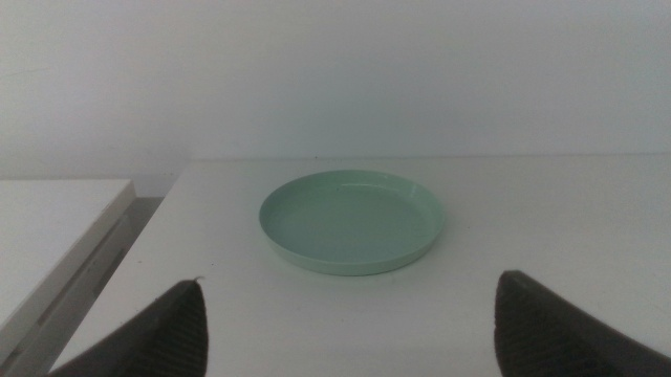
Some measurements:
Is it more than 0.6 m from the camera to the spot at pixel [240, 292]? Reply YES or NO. NO
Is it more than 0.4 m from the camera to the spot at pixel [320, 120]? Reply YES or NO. YES
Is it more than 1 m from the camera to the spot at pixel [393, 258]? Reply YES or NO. NO
